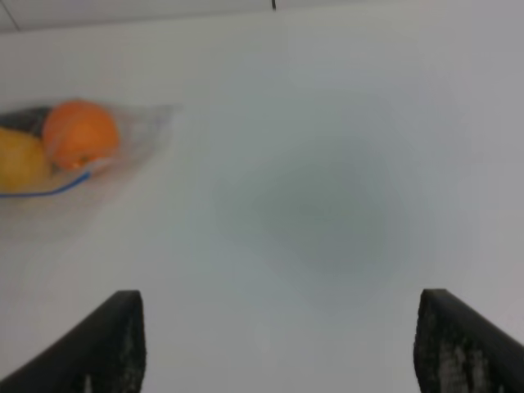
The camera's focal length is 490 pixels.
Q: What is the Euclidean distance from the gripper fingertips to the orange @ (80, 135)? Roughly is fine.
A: Approximately 44 cm.
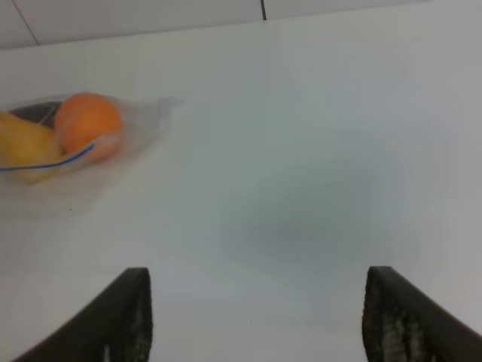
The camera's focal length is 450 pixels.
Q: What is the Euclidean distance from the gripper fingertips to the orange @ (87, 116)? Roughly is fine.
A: Approximately 44 cm.
